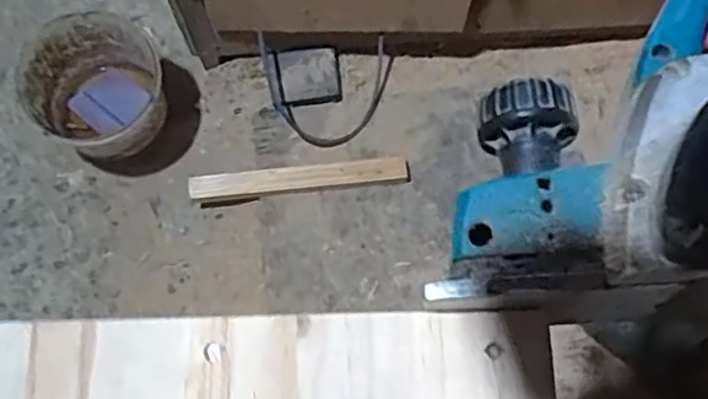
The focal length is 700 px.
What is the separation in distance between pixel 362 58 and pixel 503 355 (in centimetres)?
97.5

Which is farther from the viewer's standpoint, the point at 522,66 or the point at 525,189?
the point at 522,66

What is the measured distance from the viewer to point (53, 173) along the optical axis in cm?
118.0

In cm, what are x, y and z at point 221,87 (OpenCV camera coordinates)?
(-23.0, -19.4, 122.1)

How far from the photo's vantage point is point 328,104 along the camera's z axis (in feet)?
3.866

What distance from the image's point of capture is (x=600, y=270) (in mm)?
244

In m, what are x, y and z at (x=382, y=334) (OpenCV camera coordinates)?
(0.011, 0.051, 0.265)

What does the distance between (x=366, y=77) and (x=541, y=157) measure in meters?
0.926

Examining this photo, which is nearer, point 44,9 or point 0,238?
point 0,238

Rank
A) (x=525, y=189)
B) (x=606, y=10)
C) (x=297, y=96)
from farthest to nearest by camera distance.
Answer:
1. (x=297, y=96)
2. (x=606, y=10)
3. (x=525, y=189)

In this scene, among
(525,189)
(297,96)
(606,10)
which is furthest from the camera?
(297,96)

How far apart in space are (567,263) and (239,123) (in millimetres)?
1014

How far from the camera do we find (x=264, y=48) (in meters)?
1.189

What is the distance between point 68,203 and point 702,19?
1.070m

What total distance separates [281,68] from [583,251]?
38.30 inches

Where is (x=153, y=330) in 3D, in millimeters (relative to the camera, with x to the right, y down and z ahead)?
(-76, 50, 268)

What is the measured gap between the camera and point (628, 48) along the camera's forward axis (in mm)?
1209

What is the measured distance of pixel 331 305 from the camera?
109.5 cm

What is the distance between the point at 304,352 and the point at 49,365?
3.73 inches

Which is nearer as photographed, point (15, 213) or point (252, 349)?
point (252, 349)

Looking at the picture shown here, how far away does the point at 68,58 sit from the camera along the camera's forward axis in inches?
44.79

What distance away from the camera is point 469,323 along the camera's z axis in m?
0.266

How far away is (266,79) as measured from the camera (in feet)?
3.914
